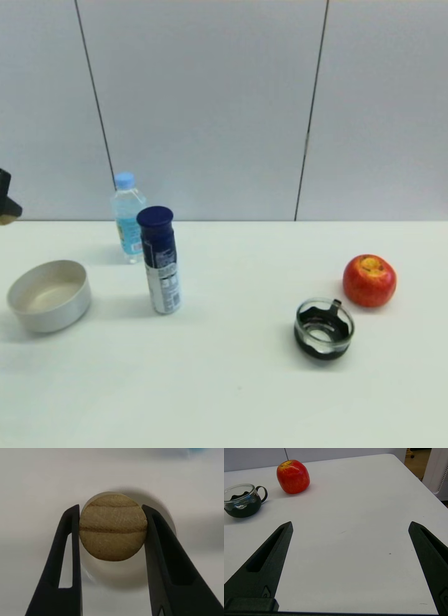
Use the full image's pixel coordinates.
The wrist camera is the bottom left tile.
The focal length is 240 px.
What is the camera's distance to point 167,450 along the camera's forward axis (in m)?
0.326

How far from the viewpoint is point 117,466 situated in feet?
1.046

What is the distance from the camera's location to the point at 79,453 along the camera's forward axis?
12.32 inches

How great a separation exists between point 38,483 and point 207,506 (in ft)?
0.779

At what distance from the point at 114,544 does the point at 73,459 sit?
0.237 meters

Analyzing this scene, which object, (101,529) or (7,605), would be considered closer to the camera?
(101,529)

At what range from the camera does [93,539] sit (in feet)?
0.349

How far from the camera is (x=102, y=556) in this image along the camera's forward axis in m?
0.109

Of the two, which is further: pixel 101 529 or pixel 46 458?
pixel 46 458

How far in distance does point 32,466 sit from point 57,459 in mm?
36

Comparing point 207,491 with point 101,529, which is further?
point 207,491

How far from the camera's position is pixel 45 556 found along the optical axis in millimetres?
321

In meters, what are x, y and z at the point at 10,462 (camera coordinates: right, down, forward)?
(-0.141, -0.096, 0.310)

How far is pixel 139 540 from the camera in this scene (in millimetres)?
109

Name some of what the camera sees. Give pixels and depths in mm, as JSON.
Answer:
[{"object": "tan cork-like cylinder", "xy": [113, 526], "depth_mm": 106}, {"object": "cream bowl", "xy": [120, 577], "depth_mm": 323}]

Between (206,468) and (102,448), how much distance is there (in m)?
0.147

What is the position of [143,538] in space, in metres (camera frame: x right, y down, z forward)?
(0.014, 0.003, 0.110)

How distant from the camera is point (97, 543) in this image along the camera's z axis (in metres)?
0.107
